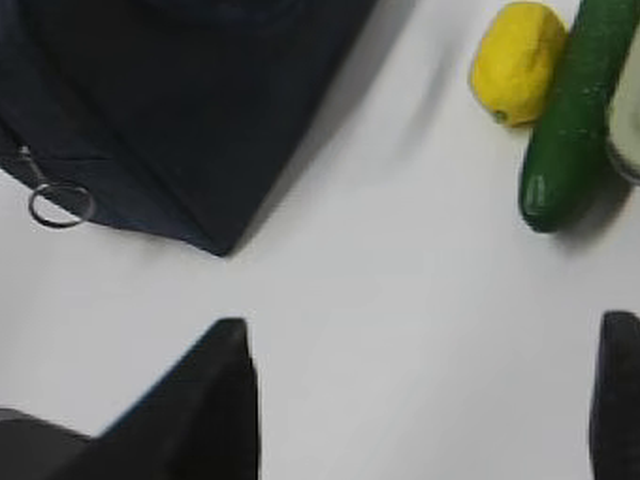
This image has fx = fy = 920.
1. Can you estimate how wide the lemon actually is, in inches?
1.5
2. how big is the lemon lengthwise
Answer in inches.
2.4
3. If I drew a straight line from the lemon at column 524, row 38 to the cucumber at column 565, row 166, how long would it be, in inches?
3.0
